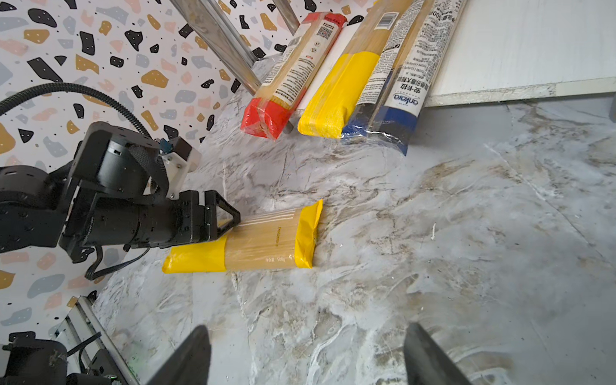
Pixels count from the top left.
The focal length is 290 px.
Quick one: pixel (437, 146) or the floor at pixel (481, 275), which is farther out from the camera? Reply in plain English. Pixel (437, 146) sits farther back.
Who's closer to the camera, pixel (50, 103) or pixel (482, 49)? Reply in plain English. Pretty sure it's pixel (482, 49).
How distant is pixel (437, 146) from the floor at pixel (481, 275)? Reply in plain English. Straight line: 15.9 cm.
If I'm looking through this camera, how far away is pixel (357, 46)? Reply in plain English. That's 41.4 cm.
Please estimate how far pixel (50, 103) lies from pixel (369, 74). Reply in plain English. Around 64.1 cm.
